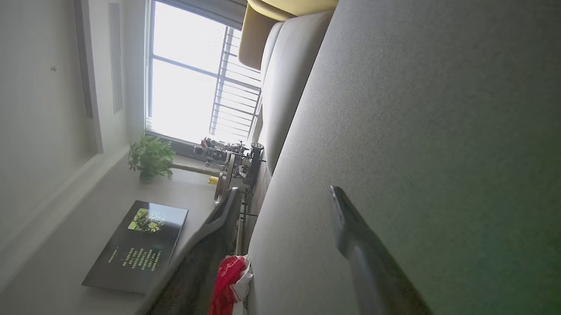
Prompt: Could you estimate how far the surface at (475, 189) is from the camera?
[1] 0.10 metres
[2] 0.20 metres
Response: 1

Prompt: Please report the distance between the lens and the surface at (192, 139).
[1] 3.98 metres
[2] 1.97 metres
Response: 1

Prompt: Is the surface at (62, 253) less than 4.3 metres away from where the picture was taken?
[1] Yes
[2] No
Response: 1

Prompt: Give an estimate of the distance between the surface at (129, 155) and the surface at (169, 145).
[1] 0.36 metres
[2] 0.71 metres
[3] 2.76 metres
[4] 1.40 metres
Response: 2

